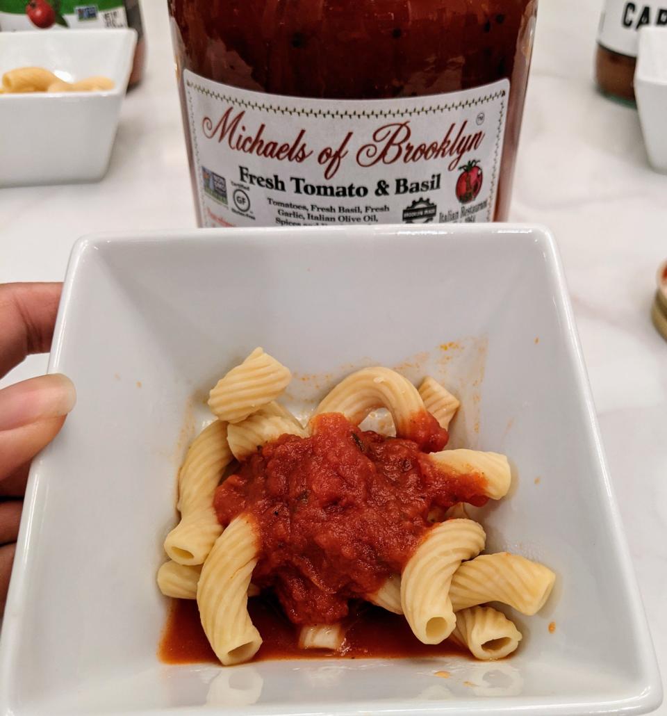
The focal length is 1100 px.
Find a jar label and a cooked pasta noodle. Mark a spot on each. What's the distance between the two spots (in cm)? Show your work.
Jar label: pixel (343, 156), depth ≈ 29.7 cm
Cooked pasta noodle: pixel (230, 593), depth ≈ 24.6 cm
Difference across the image ≈ 11.0 cm
Depth difference = 29.7 − 24.6 = 5.1 cm
Total distance = √(difference across the image² + depth difference²) = √(11.0² + 5.1²) = 12.1 cm
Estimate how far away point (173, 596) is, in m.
0.258
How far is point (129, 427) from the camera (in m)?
0.266
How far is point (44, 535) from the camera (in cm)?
22.2
